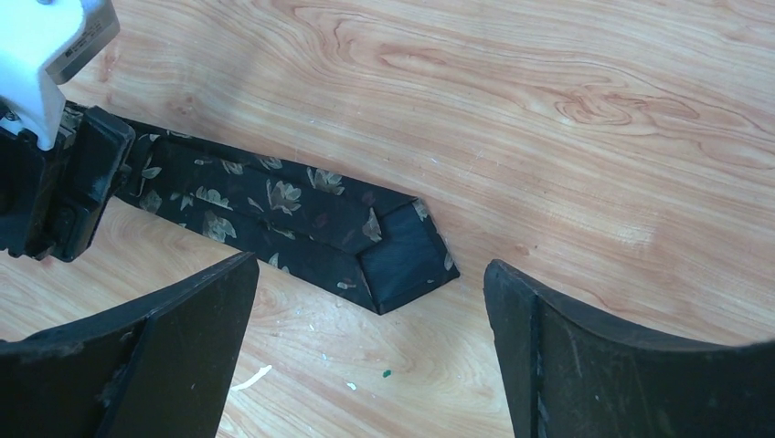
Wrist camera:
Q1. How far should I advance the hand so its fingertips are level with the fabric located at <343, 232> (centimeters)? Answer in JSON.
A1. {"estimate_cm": 7.4}

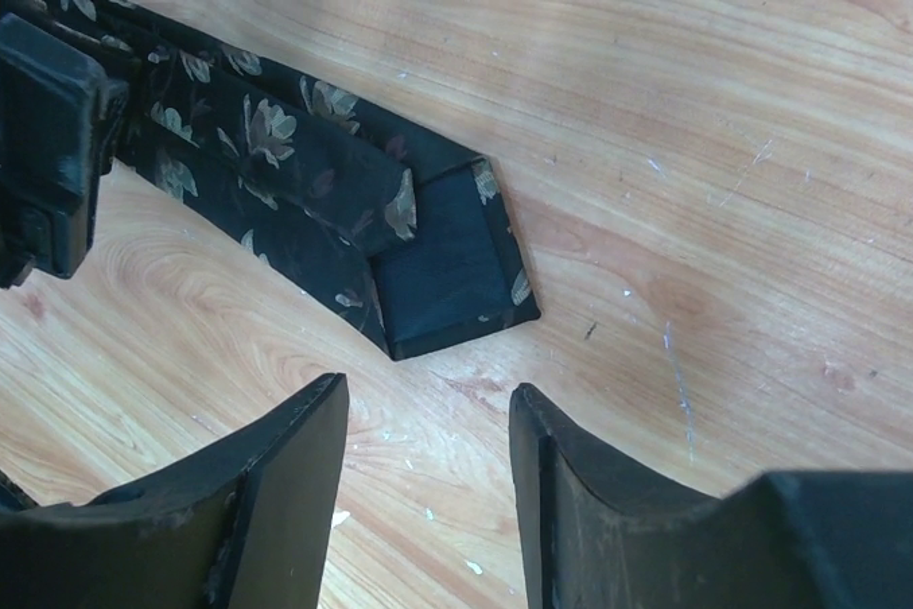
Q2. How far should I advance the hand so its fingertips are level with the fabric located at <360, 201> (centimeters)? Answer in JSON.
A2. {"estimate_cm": 7.9}

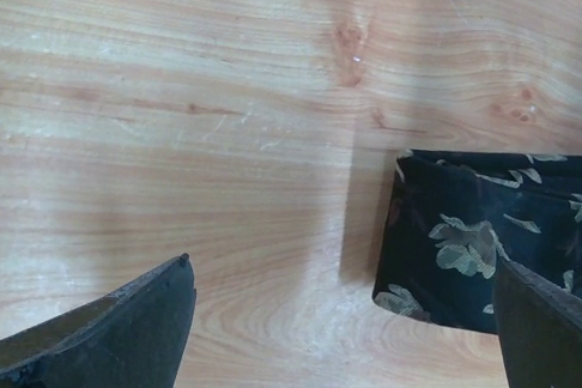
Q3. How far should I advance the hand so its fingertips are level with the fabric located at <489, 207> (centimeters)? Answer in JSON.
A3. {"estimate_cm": 3.7}

